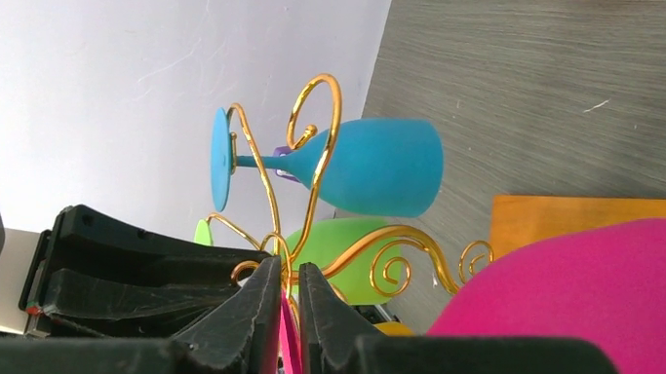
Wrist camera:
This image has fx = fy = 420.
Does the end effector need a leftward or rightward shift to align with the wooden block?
To bring the tool in line with the wooden block, nudge it right.
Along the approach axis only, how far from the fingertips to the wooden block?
Moving straight along its axis, the tool tip reaches the level of the wooden block after 19.5 cm.
